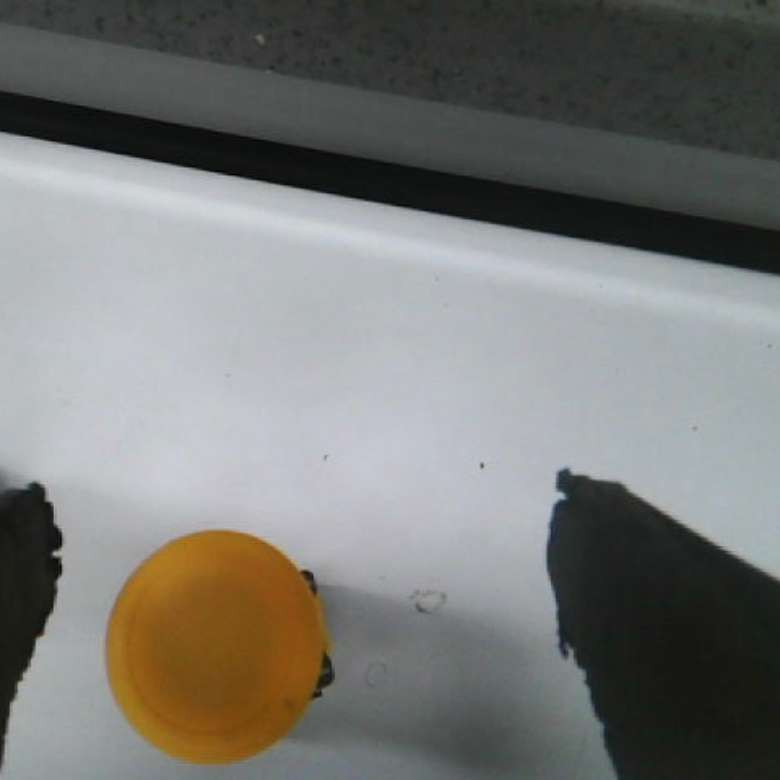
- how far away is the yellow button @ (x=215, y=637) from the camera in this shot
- The yellow button @ (x=215, y=637) sits about 13.9 cm away.
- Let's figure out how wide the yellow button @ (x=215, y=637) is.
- I'd estimate 3.7 cm.
